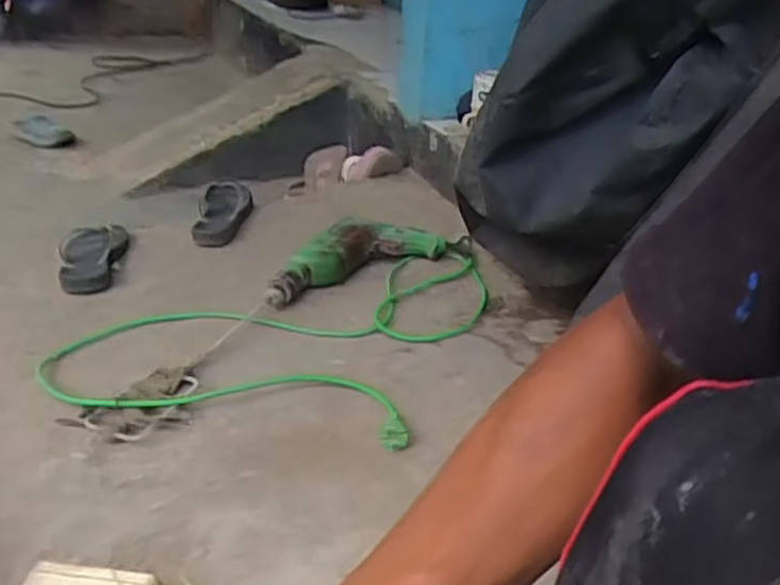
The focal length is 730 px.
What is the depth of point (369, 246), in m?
1.13
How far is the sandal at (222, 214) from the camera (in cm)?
131.2
